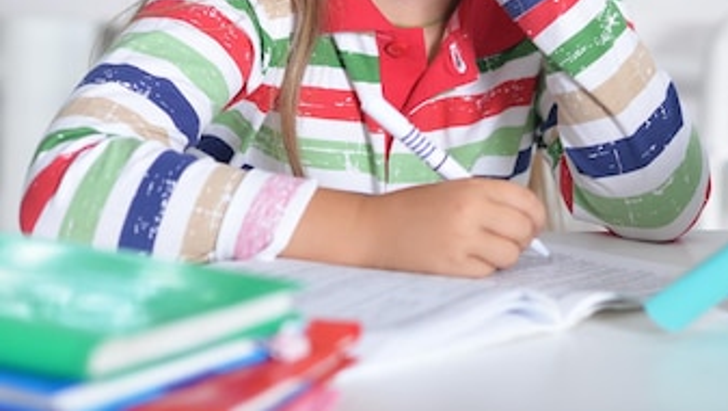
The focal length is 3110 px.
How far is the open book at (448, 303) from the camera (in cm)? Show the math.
Endpoints: (232, 264), (673, 275)
Actual size ≈ 22.7 cm
Apparent size = √((673 - 232)² + (275 - 264)²) = 441 px
Depth = focal length × actual size / apparent size = 3110 × 22.7 / 441 = 160.1 cm
